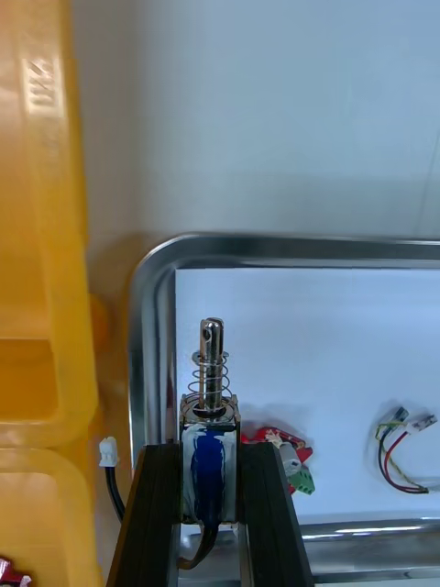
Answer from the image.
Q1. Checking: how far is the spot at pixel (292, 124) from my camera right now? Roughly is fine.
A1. 19 centimeters.

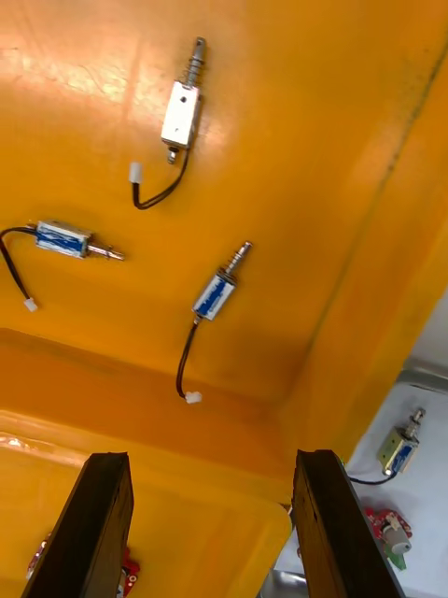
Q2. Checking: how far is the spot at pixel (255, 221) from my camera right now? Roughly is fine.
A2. 22 centimeters.

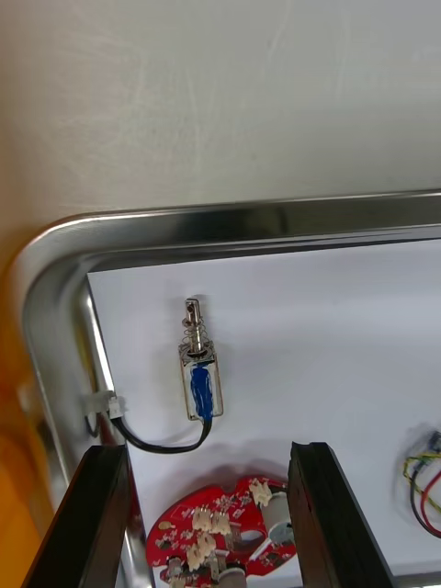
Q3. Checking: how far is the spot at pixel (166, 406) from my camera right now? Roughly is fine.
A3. 17 centimeters.

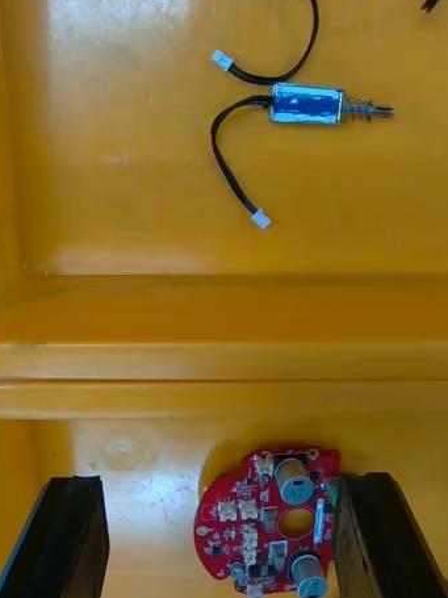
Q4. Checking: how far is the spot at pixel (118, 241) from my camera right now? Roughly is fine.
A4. 24 centimeters.

